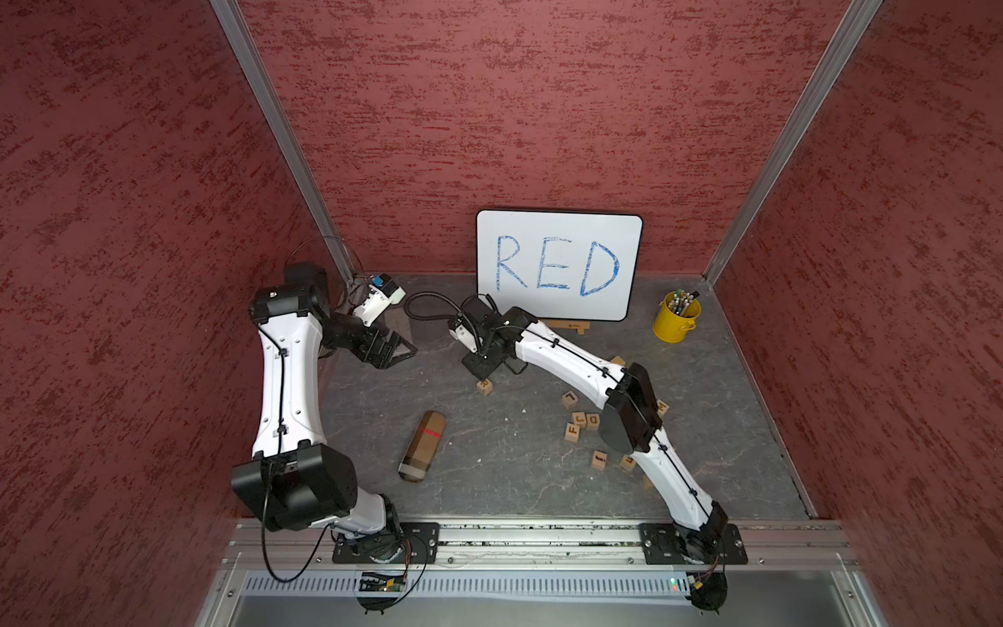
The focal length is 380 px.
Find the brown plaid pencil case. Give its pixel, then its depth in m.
(423, 447), 0.854 m
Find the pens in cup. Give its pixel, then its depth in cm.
(680, 301), 94.4 cm
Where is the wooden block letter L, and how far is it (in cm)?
(569, 399), 92.8 cm
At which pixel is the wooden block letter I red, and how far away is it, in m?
(599, 460), 0.840 m
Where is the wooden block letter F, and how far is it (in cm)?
(572, 432), 87.7 cm
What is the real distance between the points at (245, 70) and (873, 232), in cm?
127.8
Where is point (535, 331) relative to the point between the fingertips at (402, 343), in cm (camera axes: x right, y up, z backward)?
25.6, 2.9, 9.8
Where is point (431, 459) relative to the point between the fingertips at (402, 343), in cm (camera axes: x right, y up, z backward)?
3.5, -26.6, -10.1
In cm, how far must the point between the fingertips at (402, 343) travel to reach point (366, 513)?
29.6
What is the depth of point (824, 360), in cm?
82.0
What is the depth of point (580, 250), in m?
0.976
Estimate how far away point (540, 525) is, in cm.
79.0
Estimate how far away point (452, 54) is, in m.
0.772
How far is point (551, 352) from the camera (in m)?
0.619
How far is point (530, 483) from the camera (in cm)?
83.2
